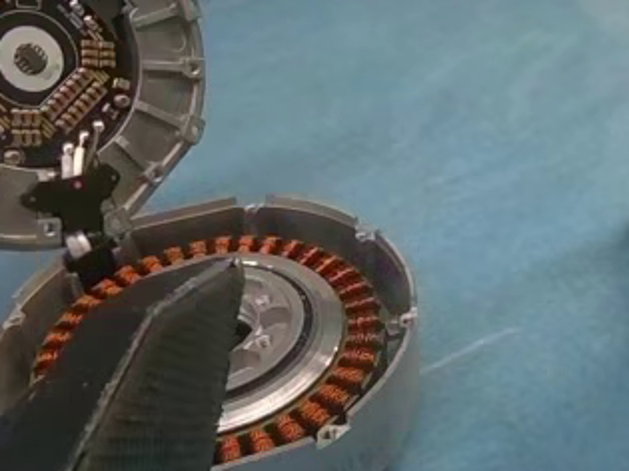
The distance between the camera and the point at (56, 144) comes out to 8.3 inches.
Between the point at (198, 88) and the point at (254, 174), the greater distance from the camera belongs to the point at (254, 174).
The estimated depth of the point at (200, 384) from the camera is 3.6 inches.
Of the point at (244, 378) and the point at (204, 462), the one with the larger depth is the point at (244, 378).
